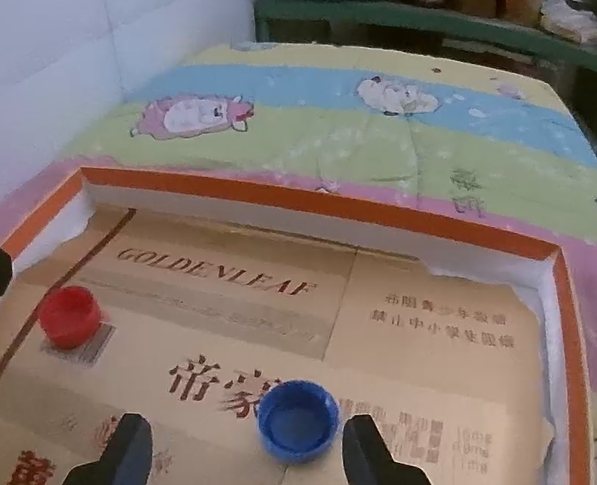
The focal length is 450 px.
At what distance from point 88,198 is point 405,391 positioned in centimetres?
23.6

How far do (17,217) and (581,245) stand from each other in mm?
404

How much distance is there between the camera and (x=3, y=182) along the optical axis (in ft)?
1.062

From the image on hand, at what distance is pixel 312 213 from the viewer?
9.95 inches

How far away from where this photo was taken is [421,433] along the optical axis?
166 mm

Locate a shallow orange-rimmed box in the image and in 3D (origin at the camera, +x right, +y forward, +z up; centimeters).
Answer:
(332, 203), at (1.9, 24.6, 2.1)

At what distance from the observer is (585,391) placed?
14.8cm

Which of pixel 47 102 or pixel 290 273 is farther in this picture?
pixel 47 102

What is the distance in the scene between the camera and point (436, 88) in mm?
476

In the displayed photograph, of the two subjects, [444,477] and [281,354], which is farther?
[281,354]

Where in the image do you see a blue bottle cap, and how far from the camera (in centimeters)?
(297, 421), 16.4 centimeters

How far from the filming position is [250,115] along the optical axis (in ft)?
1.330

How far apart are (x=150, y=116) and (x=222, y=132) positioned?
0.091 meters

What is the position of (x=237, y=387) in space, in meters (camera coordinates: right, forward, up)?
(-0.025, 0.181, -0.060)

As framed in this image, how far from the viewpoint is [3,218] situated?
0.298 metres

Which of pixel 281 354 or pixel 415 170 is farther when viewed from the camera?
pixel 415 170

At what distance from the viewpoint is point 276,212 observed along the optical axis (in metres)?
0.259

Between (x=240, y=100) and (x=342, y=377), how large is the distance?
330 millimetres

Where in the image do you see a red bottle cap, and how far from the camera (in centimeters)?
[68,315], 19.5 centimeters

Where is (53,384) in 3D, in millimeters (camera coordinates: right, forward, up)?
(-112, 179, -63)
